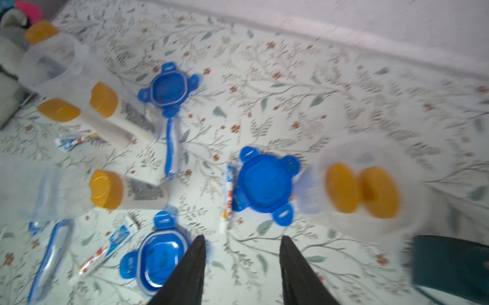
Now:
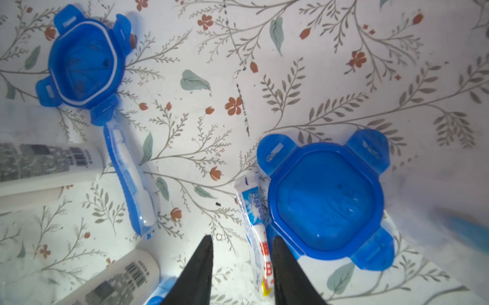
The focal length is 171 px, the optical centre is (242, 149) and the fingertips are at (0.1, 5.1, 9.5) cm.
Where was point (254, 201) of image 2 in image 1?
[231, 171]
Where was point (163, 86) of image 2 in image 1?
[204, 110]
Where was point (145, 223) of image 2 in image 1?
[171, 171]
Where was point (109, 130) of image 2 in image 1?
[171, 121]
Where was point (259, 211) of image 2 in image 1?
[232, 177]
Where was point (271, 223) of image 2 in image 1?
[236, 187]
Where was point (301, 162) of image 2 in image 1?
[258, 162]
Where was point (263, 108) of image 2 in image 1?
[248, 133]
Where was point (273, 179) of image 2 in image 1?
[243, 166]
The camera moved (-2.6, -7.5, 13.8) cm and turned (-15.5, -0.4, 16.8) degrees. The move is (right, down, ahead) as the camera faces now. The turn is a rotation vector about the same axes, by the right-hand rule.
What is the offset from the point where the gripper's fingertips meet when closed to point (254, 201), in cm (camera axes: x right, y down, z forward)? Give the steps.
Match in image 1: (231, 171)
Lens distortion: small
Corrected for the turn = (231, 171) rotated by (15.5, 0.4, -16.8) degrees = (232, 127)
Parallax in y = 127 − 201 = -74 px
Pixels from centre = 127 − 149 = -22 px
Depth = (focal length × move down − pixels from centre × move ahead) ÷ parallax = (171 × (-7.5) − (-22) × 13.8) ÷ (-74) = (-1282.5 − (-303.6)) ÷ (-74) = -978.9 ÷ (-74) = 13.2 cm
Right of the camera ≈ 0.9 cm
Down from the camera ≈ 3.7 cm
From the fingertips = (right, down, depth) − fingertips = (0.9, 3.7, 13.2) − (0.1, 5.1, 9.5) = (0.8, -1.4, 3.7) cm
Is that point where the fingertips would close? no
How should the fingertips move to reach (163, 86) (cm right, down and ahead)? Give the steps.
Match in image 1: (204, 110)
Lens distortion: small
Corrected for the turn = (204, 110) rotated by (15.5, 0.4, -16.8) degrees = (184, 72)
Parallax in x = 184 − 163 = 21 px
Pixels from centre = 184 − 242 = -58 px
Depth = (focal length × move right − pixels from centre × move ahead) ÷ parallax = (171 × (-2.6) − (-58) × 13.8) ÷ 21 = (-444.6 − (-800.4)) ÷ 21 = 355.8 ÷ 21 = 16.9 cm
Right of the camera ≈ -7.8 cm
Down from the camera ≈ -5.8 cm
From the fingertips = (right, down, depth) − fingertips = (-7.8, -5.8, 16.9) − (0.1, 5.1, 9.5) = (-7.9, -10.9, 7.4) cm
Is that point where the fingertips would close? no
